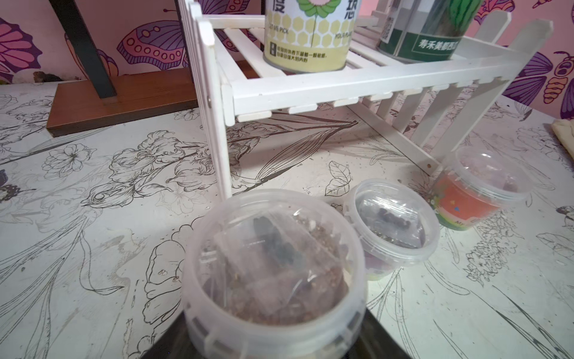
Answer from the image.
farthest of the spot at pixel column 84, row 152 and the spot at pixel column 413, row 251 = spot at pixel column 84, row 152
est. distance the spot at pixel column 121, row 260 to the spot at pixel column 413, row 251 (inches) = 9.4
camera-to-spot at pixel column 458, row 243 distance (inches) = 8.5
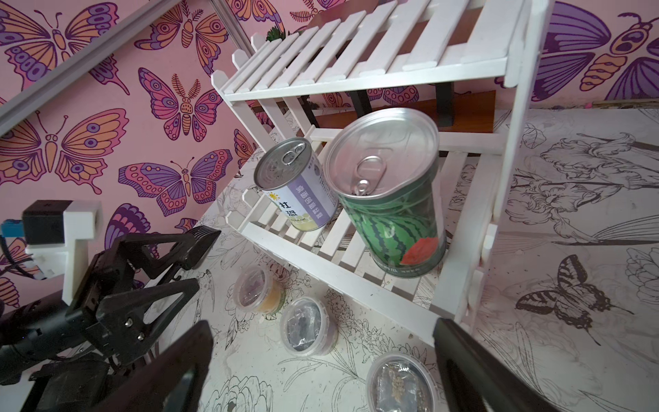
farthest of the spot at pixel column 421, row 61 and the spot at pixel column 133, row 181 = spot at pixel column 133, row 181
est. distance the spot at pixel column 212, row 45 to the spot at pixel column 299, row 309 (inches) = 28.6
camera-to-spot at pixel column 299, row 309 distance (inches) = 12.8
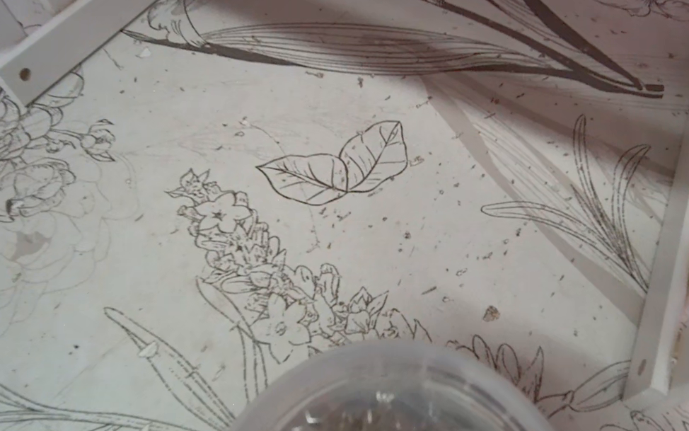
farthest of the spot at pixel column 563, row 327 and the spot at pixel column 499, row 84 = spot at pixel column 499, row 84
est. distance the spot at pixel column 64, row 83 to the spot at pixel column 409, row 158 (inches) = 6.7
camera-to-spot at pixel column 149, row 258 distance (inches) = 7.6
